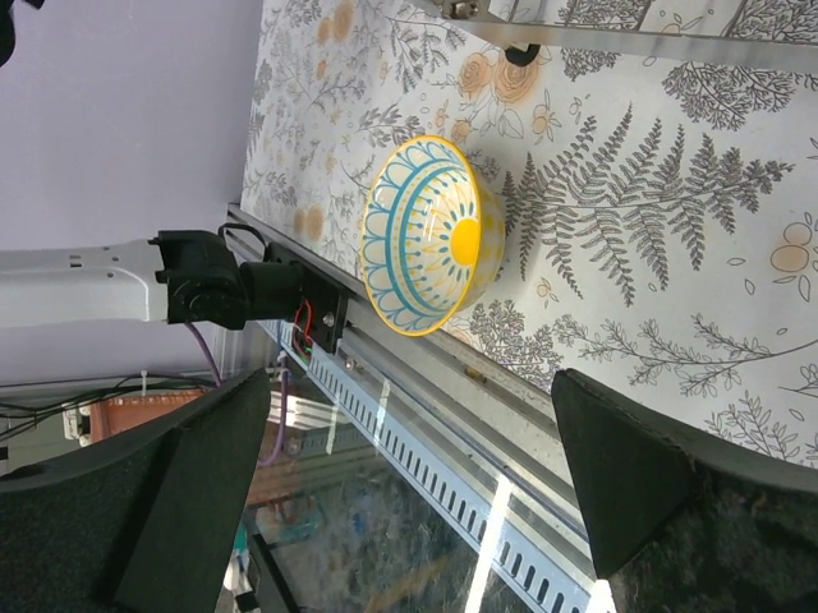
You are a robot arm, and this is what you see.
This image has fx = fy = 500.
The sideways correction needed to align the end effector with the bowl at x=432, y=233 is 14 mm right.
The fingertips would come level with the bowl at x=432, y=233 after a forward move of 193 mm.
